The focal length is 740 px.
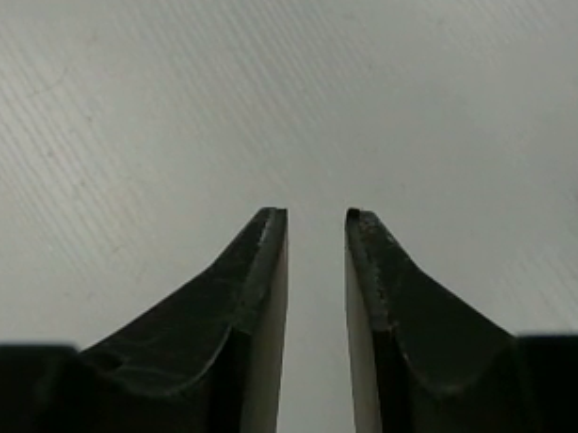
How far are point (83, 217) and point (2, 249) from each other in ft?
0.119

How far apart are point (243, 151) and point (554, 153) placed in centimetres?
10.9

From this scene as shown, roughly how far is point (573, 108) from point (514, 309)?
0.072m

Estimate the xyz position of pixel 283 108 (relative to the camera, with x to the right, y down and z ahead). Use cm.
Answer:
(-0.2, -3.9, 26.6)

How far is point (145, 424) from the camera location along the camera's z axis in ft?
0.154

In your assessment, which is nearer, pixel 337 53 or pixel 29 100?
pixel 337 53

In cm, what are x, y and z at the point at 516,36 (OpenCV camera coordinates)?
(7.9, -6.2, 24.8)

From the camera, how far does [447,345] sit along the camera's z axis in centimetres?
7.9

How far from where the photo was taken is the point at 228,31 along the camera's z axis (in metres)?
0.267

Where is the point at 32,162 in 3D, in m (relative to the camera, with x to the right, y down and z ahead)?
(-0.098, -0.021, 0.288)

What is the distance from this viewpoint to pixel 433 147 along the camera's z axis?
0.846 ft

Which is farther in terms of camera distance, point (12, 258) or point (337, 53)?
point (12, 258)

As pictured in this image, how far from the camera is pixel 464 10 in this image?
25.0 centimetres

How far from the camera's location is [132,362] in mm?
77

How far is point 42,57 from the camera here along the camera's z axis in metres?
0.283

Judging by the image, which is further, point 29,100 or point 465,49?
point 29,100

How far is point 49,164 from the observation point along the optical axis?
287 millimetres

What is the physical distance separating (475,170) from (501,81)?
3.2 centimetres

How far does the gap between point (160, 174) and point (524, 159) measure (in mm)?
131

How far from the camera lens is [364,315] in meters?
0.092

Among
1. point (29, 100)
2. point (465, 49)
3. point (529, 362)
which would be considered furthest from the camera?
point (29, 100)

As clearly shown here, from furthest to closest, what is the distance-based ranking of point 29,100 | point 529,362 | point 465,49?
point 29,100 > point 465,49 > point 529,362

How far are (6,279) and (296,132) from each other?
128mm
